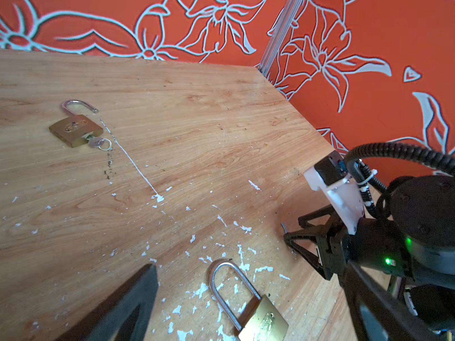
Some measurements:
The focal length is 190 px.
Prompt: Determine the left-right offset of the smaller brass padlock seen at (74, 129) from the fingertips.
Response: Left 25.3 cm

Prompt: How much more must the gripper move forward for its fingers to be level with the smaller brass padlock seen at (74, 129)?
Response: 21.4 cm

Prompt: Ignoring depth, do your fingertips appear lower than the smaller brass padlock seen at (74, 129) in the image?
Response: Yes

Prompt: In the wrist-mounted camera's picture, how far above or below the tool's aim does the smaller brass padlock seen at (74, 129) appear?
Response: Up 0.4 cm

